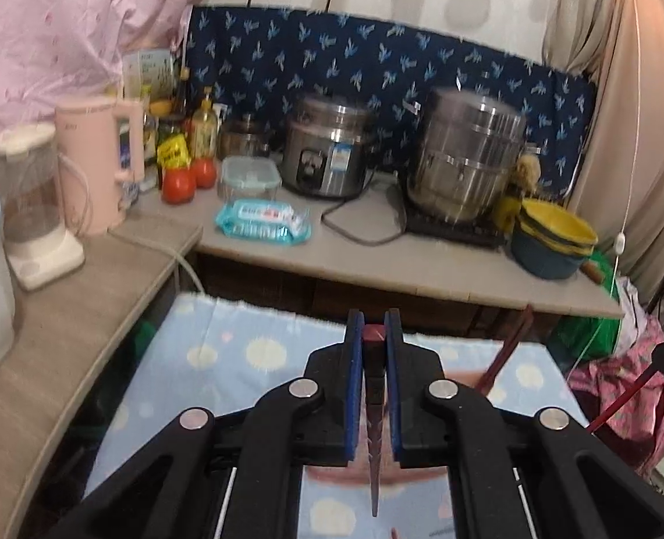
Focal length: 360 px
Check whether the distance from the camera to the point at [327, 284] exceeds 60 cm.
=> yes
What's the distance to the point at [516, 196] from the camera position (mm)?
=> Somewhere near 947 mm.
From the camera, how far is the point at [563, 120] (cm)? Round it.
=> I'd estimate 93 cm.
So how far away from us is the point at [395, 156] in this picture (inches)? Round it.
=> 46 in, roughly.
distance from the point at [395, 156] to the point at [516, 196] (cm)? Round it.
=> Just about 44 cm.
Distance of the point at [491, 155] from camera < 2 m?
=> yes
